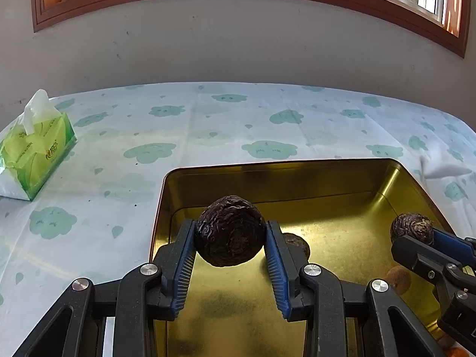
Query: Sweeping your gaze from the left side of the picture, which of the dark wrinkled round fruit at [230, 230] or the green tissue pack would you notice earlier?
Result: the green tissue pack
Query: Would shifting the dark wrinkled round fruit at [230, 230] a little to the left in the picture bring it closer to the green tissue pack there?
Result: yes
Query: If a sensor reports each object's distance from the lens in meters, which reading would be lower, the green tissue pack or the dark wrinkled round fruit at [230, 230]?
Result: the dark wrinkled round fruit
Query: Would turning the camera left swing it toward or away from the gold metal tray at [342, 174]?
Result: away from
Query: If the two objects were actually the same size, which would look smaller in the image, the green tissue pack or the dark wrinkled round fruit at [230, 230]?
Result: the green tissue pack
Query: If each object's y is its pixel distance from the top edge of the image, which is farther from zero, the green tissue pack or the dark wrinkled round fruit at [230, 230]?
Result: the dark wrinkled round fruit
